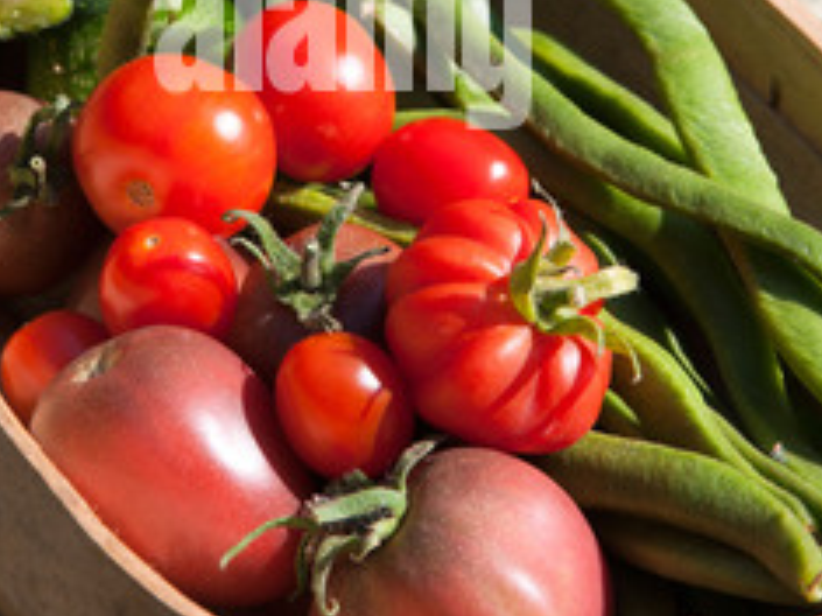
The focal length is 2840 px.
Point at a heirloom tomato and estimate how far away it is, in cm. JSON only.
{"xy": [470, 572], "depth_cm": 58.2}
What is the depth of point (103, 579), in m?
0.578
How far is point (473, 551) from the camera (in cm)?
58.4
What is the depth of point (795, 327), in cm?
64.5
